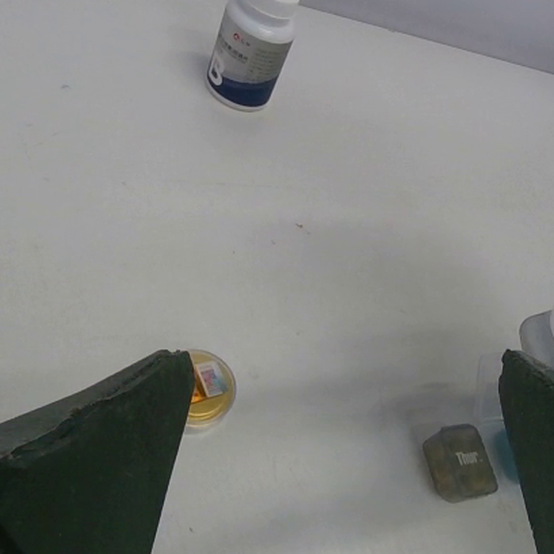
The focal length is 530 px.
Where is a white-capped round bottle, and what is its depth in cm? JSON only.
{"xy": [251, 38], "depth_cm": 35.7}
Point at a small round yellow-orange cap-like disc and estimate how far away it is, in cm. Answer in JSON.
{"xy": [213, 412], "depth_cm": 25.2}
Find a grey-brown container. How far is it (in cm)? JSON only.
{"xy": [459, 462], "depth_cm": 28.7}
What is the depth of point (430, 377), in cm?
34.0
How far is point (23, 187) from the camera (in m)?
0.288
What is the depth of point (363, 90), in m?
0.498
